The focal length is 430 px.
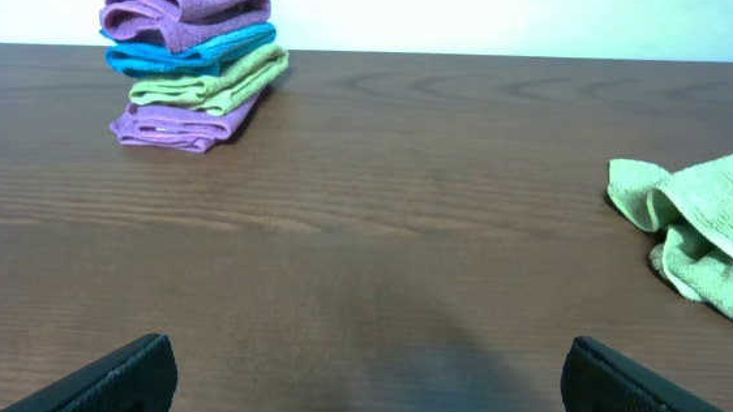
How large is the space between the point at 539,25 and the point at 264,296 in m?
0.527

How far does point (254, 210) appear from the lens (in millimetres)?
346

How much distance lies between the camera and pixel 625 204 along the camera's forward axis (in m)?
0.351

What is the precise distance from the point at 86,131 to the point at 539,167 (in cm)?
45.2

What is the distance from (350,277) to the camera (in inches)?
11.64

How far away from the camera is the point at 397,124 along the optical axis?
0.449m

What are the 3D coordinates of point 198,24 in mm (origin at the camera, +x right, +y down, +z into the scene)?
(-156, -169, 393)

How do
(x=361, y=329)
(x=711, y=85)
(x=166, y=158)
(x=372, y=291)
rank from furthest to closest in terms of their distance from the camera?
(x=711, y=85)
(x=166, y=158)
(x=372, y=291)
(x=361, y=329)

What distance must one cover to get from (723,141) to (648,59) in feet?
0.714

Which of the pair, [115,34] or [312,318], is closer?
[312,318]

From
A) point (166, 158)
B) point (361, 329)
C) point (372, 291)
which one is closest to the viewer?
point (361, 329)

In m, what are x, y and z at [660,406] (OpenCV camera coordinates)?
(0.046, 0.031, 0.065)

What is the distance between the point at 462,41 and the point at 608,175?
307 millimetres

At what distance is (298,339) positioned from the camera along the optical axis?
25.9 centimetres

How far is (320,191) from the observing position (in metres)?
0.365

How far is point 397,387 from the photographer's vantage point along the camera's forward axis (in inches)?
9.33

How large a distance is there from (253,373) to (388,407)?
0.259 feet

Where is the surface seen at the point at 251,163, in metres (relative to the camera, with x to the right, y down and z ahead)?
(-0.107, -0.039, 0.394)

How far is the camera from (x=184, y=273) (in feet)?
0.970

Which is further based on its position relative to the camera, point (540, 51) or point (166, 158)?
point (540, 51)

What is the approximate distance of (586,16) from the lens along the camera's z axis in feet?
1.865

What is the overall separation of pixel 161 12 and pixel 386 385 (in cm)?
34.9

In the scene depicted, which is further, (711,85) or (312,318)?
(711,85)
